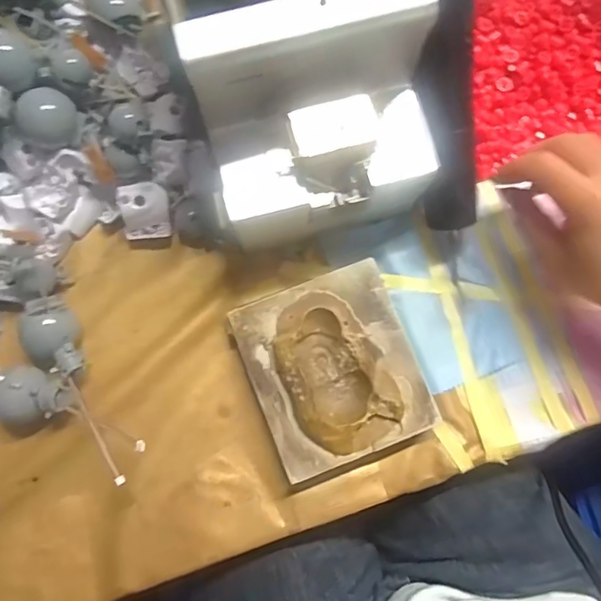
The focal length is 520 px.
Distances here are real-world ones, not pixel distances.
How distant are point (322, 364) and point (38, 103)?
0.791 feet

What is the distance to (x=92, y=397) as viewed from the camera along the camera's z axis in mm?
341

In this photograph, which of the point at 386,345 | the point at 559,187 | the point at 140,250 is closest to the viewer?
the point at 559,187

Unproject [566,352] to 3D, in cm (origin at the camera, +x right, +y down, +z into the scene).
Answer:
(18.1, 3.5, 35.6)

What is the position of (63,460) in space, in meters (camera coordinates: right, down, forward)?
(-0.157, 0.106, 0.346)

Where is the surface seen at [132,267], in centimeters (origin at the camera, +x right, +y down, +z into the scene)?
(-11.9, -2.3, 36.9)

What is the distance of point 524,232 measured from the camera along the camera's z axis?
330 millimetres

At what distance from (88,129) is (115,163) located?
3.0cm

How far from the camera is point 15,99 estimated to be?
31.9cm

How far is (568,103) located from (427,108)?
0.462ft

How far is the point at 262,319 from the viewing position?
0.34m

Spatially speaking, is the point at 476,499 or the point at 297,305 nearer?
the point at 297,305

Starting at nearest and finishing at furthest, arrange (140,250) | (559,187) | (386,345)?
(559,187) < (386,345) < (140,250)

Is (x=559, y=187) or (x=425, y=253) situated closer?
(x=559, y=187)

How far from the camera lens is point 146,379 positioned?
1.148 feet

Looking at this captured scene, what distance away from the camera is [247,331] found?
33.7cm

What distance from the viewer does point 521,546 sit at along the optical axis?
1.253 ft

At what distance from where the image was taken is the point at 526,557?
0.38 metres

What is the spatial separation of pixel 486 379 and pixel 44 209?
1.040 feet

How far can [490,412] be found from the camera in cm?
35.2

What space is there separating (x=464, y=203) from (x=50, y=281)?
10.89 inches

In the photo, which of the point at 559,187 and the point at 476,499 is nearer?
the point at 559,187

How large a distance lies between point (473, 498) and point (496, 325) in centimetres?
13.0
